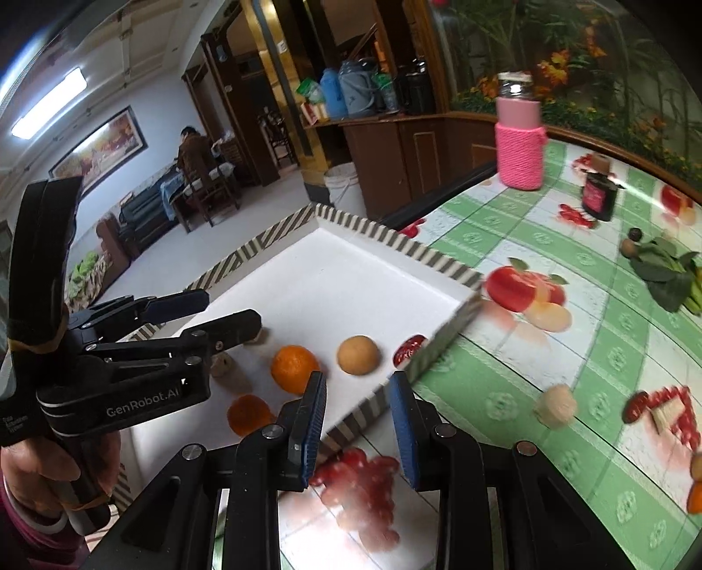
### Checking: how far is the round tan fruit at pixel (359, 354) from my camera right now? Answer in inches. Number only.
6.9

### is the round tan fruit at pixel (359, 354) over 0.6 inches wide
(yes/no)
yes

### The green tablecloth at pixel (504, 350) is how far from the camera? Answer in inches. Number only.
7.1

